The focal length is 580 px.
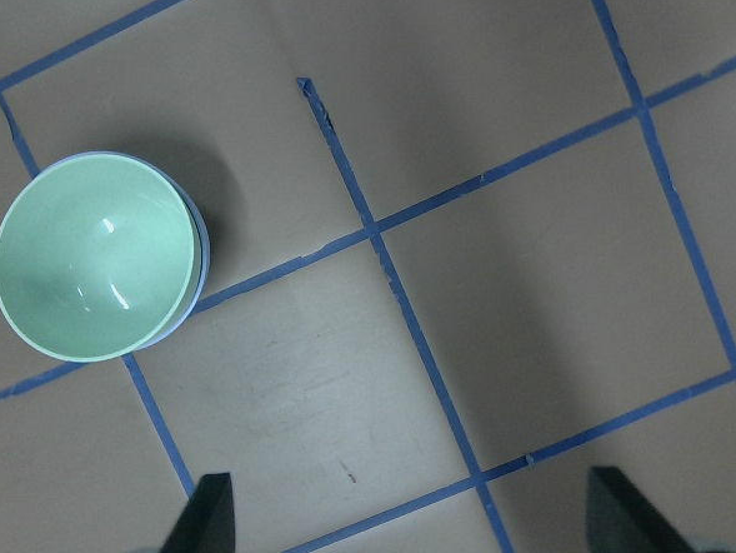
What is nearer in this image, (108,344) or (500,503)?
(108,344)

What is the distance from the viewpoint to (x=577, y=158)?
1.543 ft

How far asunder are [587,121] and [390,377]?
264mm

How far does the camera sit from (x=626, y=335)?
0.486 metres

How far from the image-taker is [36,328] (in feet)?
1.382

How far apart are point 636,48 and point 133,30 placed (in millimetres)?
404

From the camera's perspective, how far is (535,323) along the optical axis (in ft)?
1.593

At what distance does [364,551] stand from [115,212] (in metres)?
0.356

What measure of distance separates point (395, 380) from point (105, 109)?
12.97 inches

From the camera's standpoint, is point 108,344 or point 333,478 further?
point 333,478

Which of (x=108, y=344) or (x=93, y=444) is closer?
(x=108, y=344)

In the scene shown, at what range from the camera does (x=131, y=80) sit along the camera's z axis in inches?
18.45

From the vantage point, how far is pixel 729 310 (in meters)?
0.483

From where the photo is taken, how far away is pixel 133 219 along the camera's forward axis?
469 millimetres

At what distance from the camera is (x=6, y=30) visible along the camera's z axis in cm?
46.5

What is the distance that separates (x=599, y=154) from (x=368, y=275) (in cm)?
21.2

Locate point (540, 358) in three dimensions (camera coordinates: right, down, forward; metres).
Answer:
(0.145, 0.069, 0.489)

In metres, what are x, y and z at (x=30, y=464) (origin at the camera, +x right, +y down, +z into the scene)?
(-0.296, 0.165, 0.503)

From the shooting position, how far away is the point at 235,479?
50.4cm

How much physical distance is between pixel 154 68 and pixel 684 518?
583mm

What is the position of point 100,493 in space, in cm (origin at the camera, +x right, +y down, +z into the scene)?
(-23.4, 19.0, 50.5)
